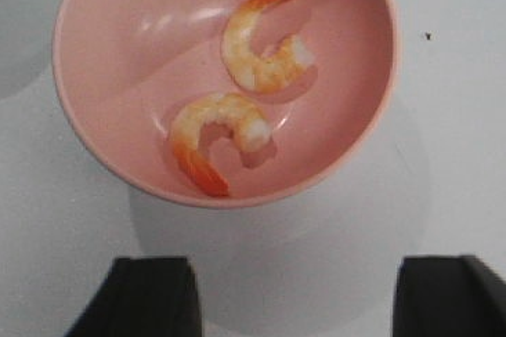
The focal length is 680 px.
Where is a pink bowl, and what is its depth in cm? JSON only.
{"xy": [148, 6], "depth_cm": 30.5}
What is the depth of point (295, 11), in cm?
31.6
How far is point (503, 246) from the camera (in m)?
0.30
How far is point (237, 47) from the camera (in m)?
0.32
